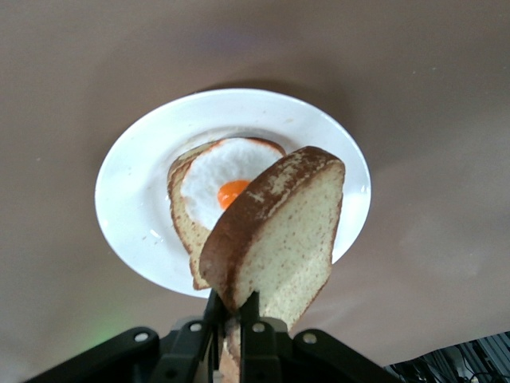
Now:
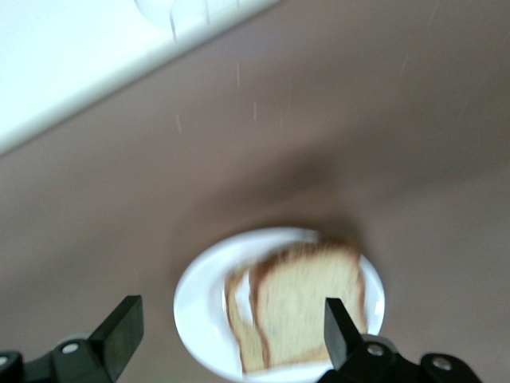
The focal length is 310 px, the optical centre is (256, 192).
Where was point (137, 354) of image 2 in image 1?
[61, 267]
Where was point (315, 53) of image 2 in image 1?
out of view
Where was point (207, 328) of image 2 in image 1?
[146, 231]
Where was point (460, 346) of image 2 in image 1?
[436, 251]
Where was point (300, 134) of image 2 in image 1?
out of view
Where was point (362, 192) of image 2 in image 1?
[362, 38]
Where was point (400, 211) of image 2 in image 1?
[407, 72]
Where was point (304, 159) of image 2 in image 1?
out of view
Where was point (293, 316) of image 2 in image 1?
hidden
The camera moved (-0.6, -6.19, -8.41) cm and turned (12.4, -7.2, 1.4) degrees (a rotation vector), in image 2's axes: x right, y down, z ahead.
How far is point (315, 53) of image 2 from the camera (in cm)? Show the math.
In image 1: out of view, so can't triangulate
Estimated depth: about 25.0 cm
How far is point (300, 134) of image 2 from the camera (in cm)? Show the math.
In image 1: out of view, so can't triangulate
Estimated depth: about 27.9 cm
